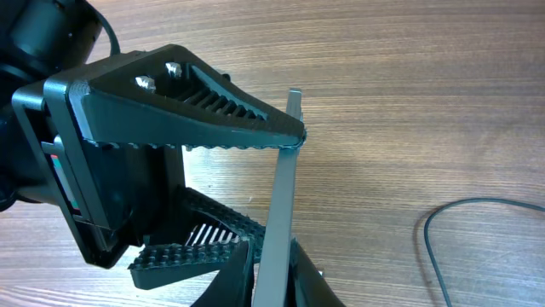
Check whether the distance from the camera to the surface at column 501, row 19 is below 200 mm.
No
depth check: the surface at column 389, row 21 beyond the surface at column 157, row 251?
Yes
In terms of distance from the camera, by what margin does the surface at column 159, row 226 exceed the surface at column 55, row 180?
I'd say 48 mm.
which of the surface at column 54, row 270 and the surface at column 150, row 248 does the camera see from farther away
I think the surface at column 54, row 270.
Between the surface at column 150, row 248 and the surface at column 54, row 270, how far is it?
Estimated: 336 mm.
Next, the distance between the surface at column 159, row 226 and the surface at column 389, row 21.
Best guess: 421 mm.
